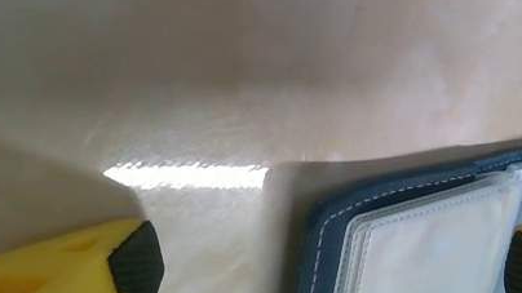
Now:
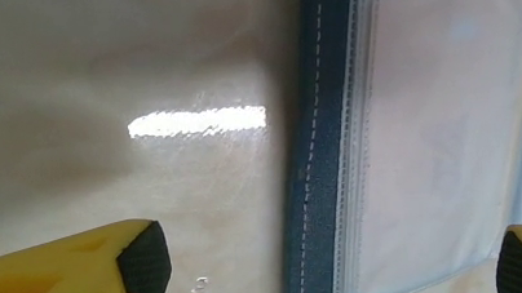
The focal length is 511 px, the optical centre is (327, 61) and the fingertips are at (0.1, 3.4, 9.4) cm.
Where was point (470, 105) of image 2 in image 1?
out of view
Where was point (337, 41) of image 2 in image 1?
[329, 274]
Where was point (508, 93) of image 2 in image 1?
[473, 291]
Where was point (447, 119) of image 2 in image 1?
out of view
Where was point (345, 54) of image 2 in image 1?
[334, 283]
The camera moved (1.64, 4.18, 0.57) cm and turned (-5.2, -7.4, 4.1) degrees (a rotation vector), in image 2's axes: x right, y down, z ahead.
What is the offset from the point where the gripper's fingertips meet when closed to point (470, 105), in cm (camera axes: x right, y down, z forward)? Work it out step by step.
In image 1: out of view, so can't triangulate
Depth by eye: about 14.0 cm
Right of the camera = (x - centre x) * depth / focal length = (470 - 327) * 14.0 / 511 = 3.9 cm
Down from the camera = (y - centre y) * depth / focal length = (105 - 61) * 14.0 / 511 = 1.2 cm
Offset = (right, down, depth) - fingertips = (3.9, 1.2, 14.0) - (0.1, 3.4, 9.4) = (3.8, -2.2, 4.6) cm
Between the fingers? no
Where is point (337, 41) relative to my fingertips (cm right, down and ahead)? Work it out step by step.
In image 1: (329, 274)
Lens distortion: small
With the camera's turn undone = (329, 274) rotated by (5.2, 7.4, -4.1) degrees = (408, 220)
Parallax in y = 220 - 41 = 179 px
Pixels from centre = 220 - 61 = 159 px
Depth = (focal length * move down - pixels from centre * move ahead) / parallax = (511 * 4.18 - 159 * 0.57) / 179 = (2135.98 - 90.63) / 179 = 2045.35 / 179 = 11.4 cm
Right of the camera = (x - centre x) * depth / focal length = (337 - 327) * 11.4 / 511 = 0.2 cm
Down from the camera = (y - centre y) * depth / focal length = (41 - 61) * 11.4 / 511 = -0.4 cm
Offset = (right, down, depth) - fingertips = (0.2, -0.4, 11.4) - (0.1, 3.4, 9.4) = (0.1, -3.8, 2.0) cm
Between the fingers? no
